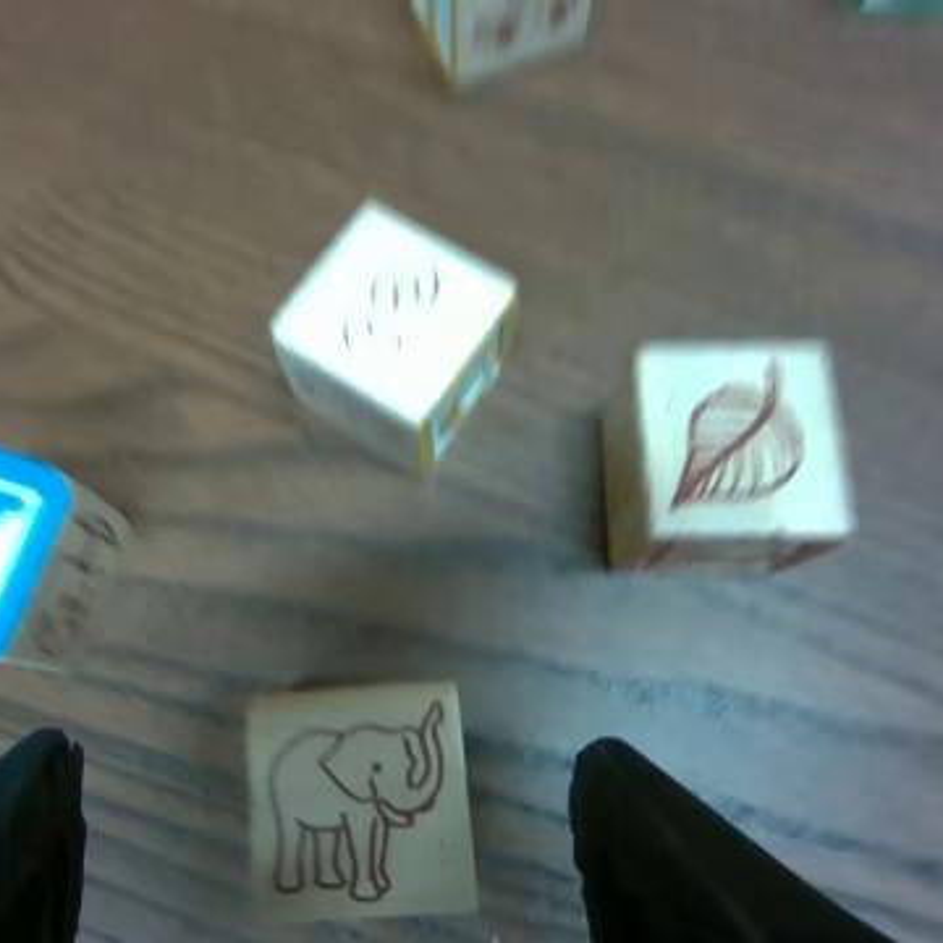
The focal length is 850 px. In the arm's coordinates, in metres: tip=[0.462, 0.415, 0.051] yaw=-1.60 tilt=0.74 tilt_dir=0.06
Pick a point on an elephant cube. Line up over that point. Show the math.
Elephant cube: pixel (352, 747)
Where the gripper would land: (360, 771)
Offset right in the image ~ -0.001 m
Offset up in the image ~ 0.003 m
Image right, in the arm's axes = (cos(yaw), sin(yaw)) = (cos(-1.60), sin(-1.60)) = (-0.029, -1.000)
Image up, in the arm's axes = (-sin(yaw), cos(yaw)) = (1.000, -0.029)
Move = offset right * image right + offset up * image up = -0.001 * (-0.029, -1.000) + 0.003 * (1.000, -0.029) = (0.003, 0.001) m
Target = tip + move = (0.462, 0.415) + (0.003, 0.001) = (0.465, 0.416) m
Length of the move = sqrt(0.003**2 + 0.001**2) = 0.003 m
Lined up before the move (within 0.02 m)? 0.003 < 0.02, so yes
